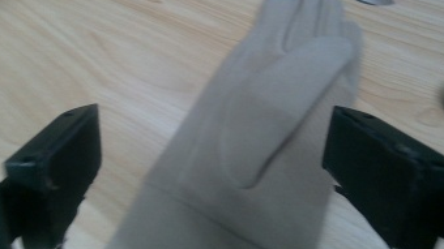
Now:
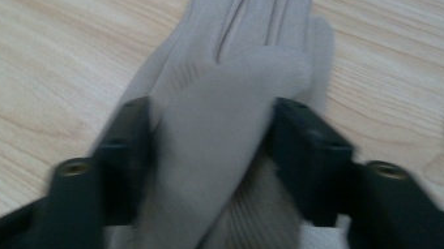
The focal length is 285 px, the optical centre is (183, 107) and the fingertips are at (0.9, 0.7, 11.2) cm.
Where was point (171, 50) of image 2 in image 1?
[251, 43]
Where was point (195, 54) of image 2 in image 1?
[269, 45]
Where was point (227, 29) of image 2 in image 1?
[288, 29]
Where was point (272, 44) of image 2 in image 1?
[322, 37]
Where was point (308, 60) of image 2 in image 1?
[351, 44]
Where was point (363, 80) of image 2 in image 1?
[379, 61]
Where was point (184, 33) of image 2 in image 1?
[259, 32]
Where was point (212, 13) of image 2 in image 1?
[277, 19]
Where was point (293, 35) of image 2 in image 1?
[332, 33]
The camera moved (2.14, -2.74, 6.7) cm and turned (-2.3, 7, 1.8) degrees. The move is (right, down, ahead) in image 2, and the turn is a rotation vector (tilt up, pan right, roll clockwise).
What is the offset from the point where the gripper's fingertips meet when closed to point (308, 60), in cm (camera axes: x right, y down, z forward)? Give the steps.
Same point in image 1: (351, 44)
Lens distortion: small
Without the rotation = (351, 44) rotated by (2.3, -7, -1.8) degrees = (306, 32)
Shift in y = 32 − 60 = -28 px
Pixels from centre = 32 − 107 = -75 px
Depth = (focal length × move down − pixels from centre × move ahead) ÷ shift = (285 × (-2.74) − (-75) × 6.7) ÷ (-28) = (-780.9 − (-502.5)) ÷ (-28) = -278.4 ÷ (-28) = 9.9 cm
Right of the camera = (x − centre x) × depth ÷ focal length = (308 − 183) × 9.9 ÷ 285 = 4.3 cm
Down from the camera = (y − centre y) × depth ÷ focal length = (60 − 107) × 9.9 ÷ 285 = -1.6 cm
Offset = (right, down, depth) − fingertips = (4.3, -1.6, 9.9) − (0.9, 0.7, 11.2) = (3.4, -2.3, -1.3) cm
Between the fingers? no
